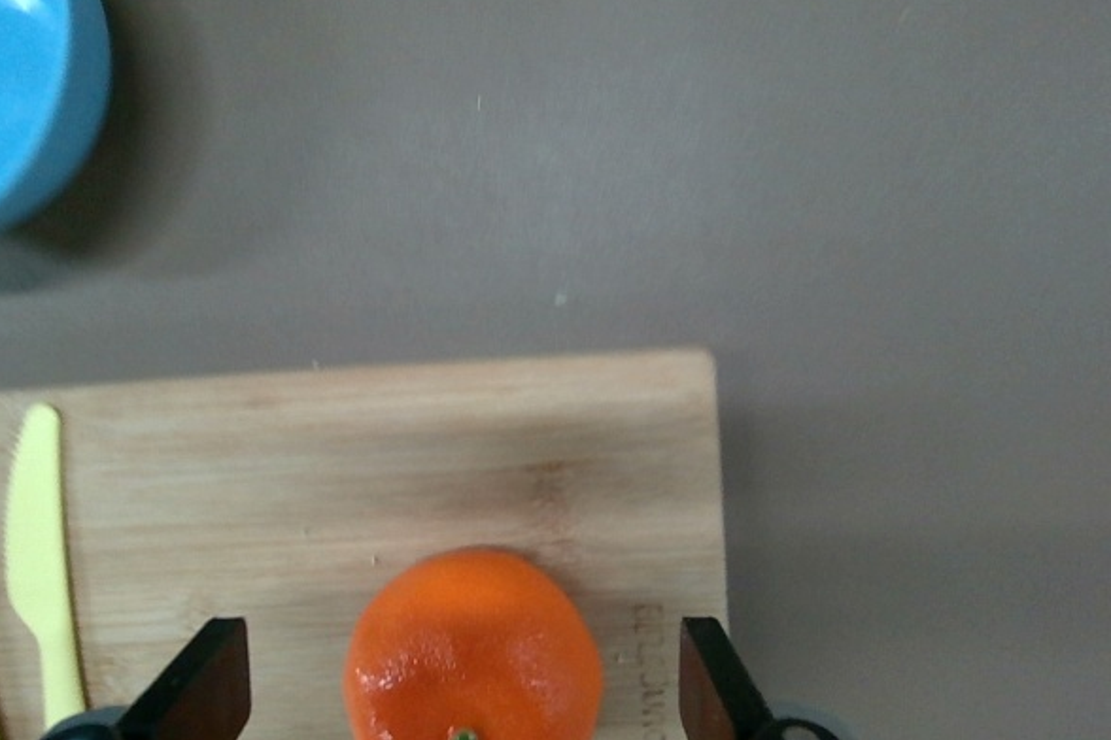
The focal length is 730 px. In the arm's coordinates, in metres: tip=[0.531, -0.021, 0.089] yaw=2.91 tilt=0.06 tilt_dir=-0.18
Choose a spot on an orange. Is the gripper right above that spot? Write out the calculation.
Orange: pixel (475, 671)
Spot straight below the gripper: (497, 520)
Gap right in the image ≈ -0.002 m
Gap up in the image ≈ -0.026 m
Image right, in the arm's axes = (cos(yaw), sin(yaw)) = (cos(2.91), sin(2.91)) = (-0.973, 0.230)
Image up, in the arm's axes = (-sin(yaw), cos(yaw)) = (-0.230, -0.973)
Move = gap right × image right + gap up × image up = -0.002 × (-0.973, 0.230) + (-0.026) × (-0.230, -0.973) = (0.008, 0.025) m
New position = tip + move = (0.531, -0.021) + (0.008, 0.025) = (0.539, 0.004) m
Distance to move = √(0.008² + 0.025²) = 0.026 m
Lined up (within 0.02 m)? 0.026 ≥ 0.02, so no
